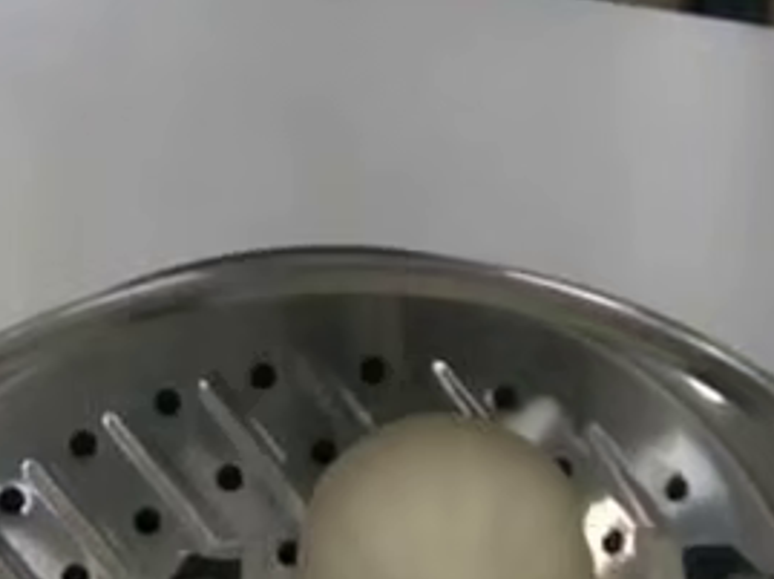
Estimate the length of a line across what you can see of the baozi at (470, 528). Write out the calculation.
True size: about 7.0 cm
Edges: (300, 528), (582, 528)
Size in pixels = 582 - 300 = 282 px
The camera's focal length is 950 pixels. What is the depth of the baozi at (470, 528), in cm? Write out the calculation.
Depth = focal length * true size / size in pixels = 950 * 7.0 / 282 = 23.6 cm
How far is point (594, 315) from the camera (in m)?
0.176
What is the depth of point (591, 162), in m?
0.400
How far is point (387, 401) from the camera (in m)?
0.246
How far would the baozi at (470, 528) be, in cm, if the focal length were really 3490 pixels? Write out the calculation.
Depth = focal length * true size / size in pixels = 3490 * 7.0 / 282 = 86.6 cm
